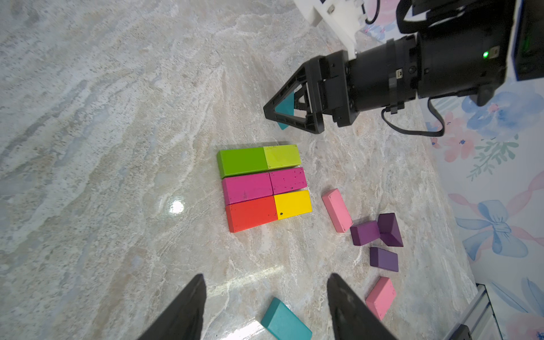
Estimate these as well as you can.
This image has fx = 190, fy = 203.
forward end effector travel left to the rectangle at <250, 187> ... 5.4 inches.
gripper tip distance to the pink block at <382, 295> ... 12.2 inches.
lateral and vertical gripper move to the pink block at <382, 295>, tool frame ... 7.3 inches to the right / 8.4 inches down.
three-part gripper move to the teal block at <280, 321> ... 0.6 inches to the right / 5.7 inches down / 2.2 inches forward.
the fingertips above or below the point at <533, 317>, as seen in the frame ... Above.
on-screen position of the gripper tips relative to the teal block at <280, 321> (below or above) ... Above.
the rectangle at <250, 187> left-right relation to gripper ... Left.
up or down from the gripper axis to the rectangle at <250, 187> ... Down.
